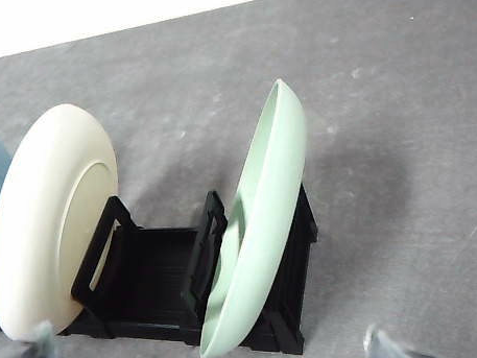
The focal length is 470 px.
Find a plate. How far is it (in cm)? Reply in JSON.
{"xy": [268, 189], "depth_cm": 24.8}
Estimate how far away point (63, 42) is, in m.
0.863
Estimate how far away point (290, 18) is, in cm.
64.3
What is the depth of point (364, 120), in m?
0.489
